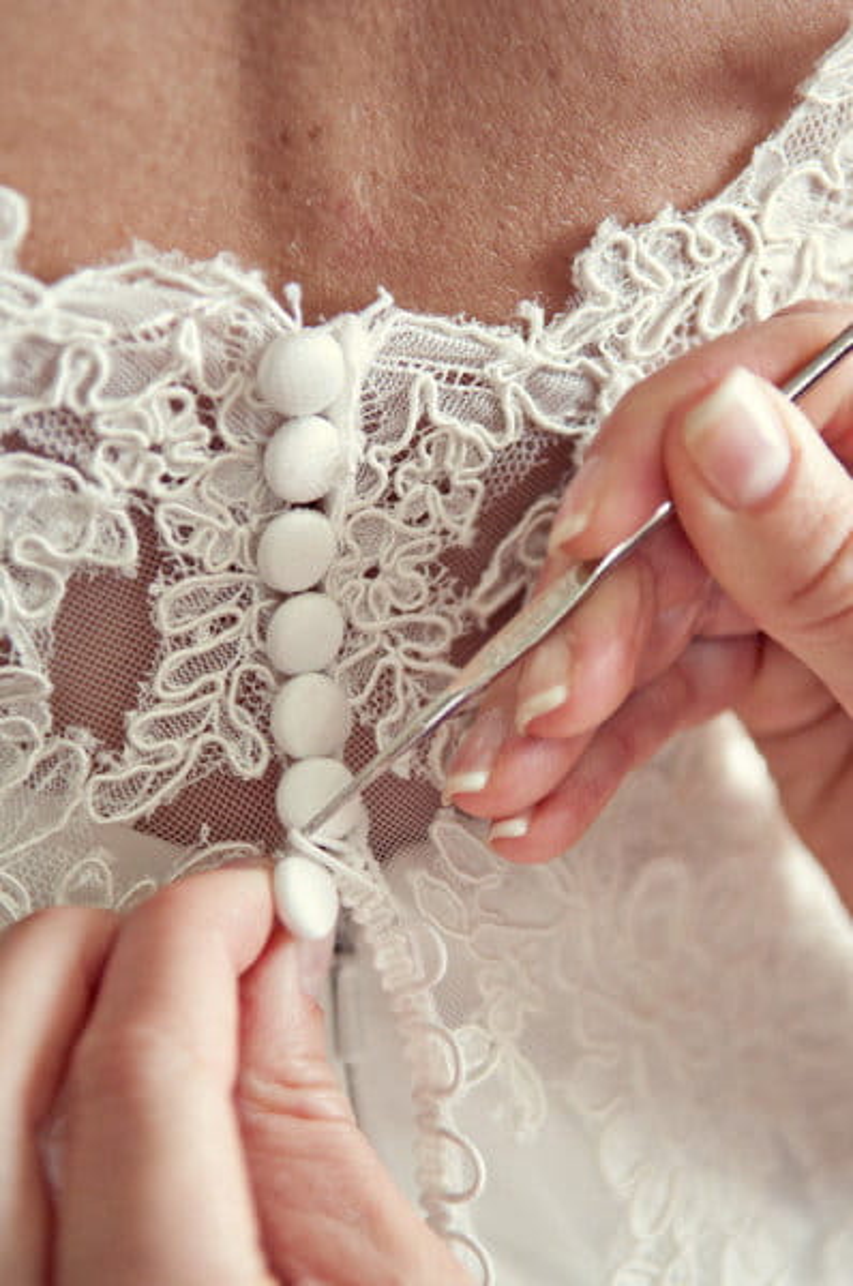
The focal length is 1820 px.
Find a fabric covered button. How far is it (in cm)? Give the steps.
Pixel: (301, 371)
Edge pixels: (268, 401), (337, 341)
Size in the image = √((337 − 268)² + (401 − 341)²) = 91 px
Actual size ≈ 1.2 cm
Distance from the camera = focal length × actual size ÷ size in the image = 1820 × 1.2 ÷ 91 = 24.0 cm
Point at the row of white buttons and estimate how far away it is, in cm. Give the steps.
Pixel: (305, 614)
Edge pixels: (301, 331), (309, 935)
Size in the image = √((309 − 301)² + (935 − 331)²) = 604 px
Actual size ≈ 8.0 cm
Distance from the camera = focal length × actual size ÷ size in the image = 1820 × 8.0 ÷ 604 = 24.1 cm
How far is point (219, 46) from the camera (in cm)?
23.1
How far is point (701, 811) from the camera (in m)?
0.277
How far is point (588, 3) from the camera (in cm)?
24.2
